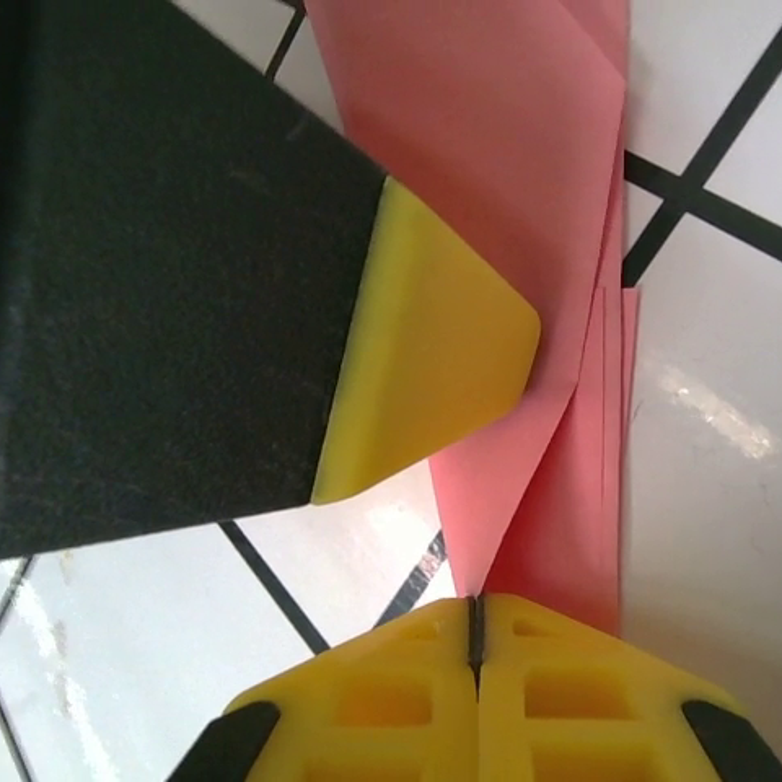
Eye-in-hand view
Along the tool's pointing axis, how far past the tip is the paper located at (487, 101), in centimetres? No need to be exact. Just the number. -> 5
